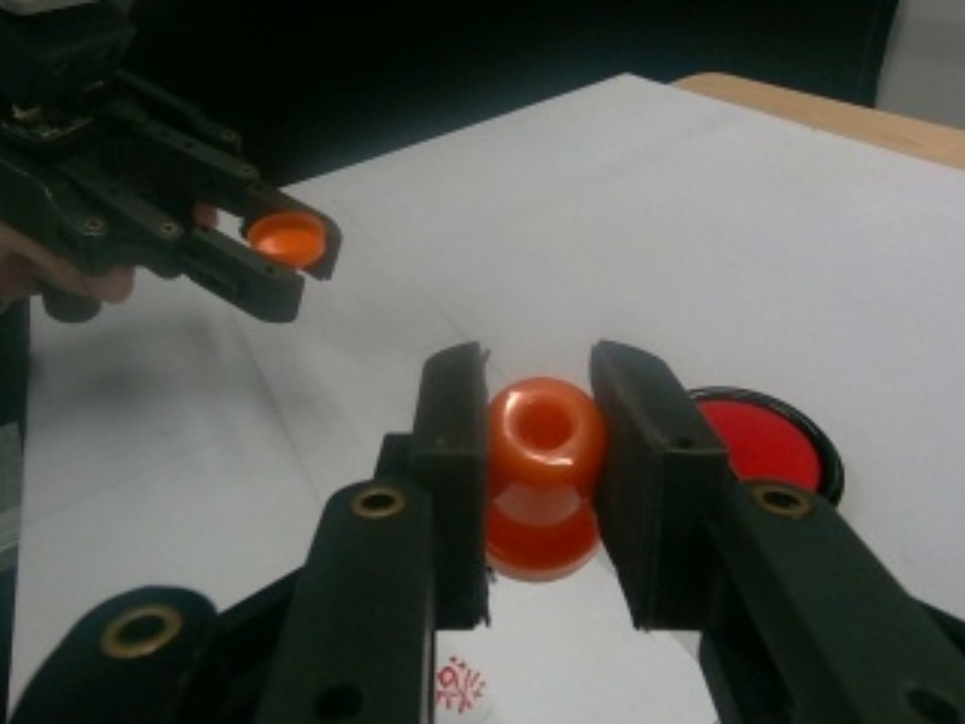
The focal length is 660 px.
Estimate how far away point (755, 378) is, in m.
0.26
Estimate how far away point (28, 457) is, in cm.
28.9
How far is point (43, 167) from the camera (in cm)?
21.4
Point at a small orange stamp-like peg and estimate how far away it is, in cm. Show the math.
Position in the image: (287, 233)
Edge pixels: (248, 239), (324, 239)
Size in pixels = 324 - 248 = 76 px
Real size ~ 2.7 cm
Depth = focal length * real size / size in pixels = 660 * 2.7 / 76 = 23.4 cm
